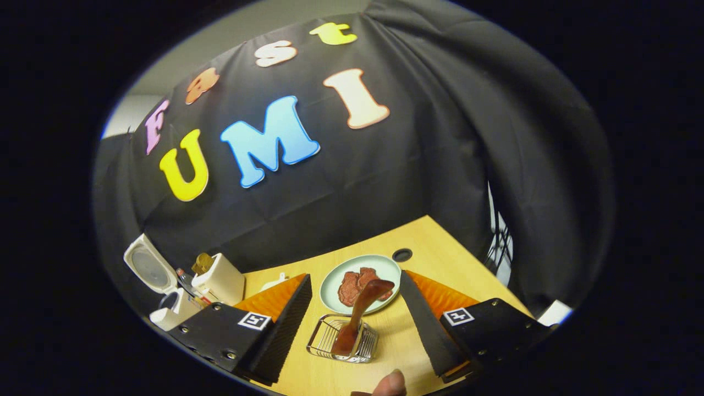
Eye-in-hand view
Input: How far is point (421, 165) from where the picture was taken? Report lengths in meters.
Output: The camera sees point (421, 165) at a depth of 0.588 metres.
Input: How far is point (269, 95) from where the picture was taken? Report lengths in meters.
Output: The camera sees point (269, 95) at a depth of 0.502 metres.
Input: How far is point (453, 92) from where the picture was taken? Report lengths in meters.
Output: The camera sees point (453, 92) at a depth of 0.434 metres.
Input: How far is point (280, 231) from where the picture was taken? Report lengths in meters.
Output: The camera sees point (280, 231) at a depth of 0.646 metres.
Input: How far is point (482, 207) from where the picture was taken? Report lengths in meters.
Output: The camera sees point (482, 207) at a depth of 0.574 metres.
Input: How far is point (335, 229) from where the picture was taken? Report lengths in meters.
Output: The camera sees point (335, 229) at a depth of 0.659 metres.
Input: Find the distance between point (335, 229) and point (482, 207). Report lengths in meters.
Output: A string stretched from point (335, 229) to point (482, 207) would measure 0.607 metres.
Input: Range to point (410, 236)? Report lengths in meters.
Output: Along the camera's viewing axis, point (410, 236) is 0.490 metres out.
